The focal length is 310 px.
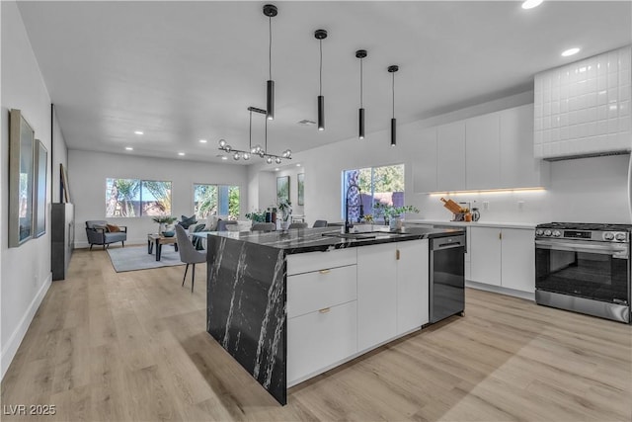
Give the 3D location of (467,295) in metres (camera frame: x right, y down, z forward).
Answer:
(1.92, 1.07, 3.90)

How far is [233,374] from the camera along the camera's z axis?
81.8 inches

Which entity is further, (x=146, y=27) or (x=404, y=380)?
(x=146, y=27)

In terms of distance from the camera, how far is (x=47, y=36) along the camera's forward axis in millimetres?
2812

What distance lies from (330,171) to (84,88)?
4860 mm

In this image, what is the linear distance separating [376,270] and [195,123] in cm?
475

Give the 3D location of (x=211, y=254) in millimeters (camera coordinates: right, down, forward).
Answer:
(-900, 375, 2668)

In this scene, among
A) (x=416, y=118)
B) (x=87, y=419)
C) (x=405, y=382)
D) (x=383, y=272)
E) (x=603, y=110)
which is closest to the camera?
(x=87, y=419)

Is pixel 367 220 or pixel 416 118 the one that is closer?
pixel 367 220

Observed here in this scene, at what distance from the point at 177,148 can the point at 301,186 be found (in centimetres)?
363

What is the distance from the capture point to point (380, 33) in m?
2.75

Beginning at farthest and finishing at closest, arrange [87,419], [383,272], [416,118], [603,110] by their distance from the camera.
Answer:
1. [416,118]
2. [603,110]
3. [383,272]
4. [87,419]

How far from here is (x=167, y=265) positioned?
580 cm

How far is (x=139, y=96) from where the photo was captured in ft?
14.1

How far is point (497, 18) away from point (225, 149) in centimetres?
388

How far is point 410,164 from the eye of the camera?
5590mm

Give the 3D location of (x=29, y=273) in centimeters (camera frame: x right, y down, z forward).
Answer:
(-276, 60, 297)

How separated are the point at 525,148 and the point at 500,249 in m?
1.28

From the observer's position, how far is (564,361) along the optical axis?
2.24 meters

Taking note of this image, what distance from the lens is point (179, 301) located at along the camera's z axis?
11.9ft

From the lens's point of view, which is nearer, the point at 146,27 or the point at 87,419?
the point at 87,419

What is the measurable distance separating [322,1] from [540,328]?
3.39 meters

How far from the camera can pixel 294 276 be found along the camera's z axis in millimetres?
1802
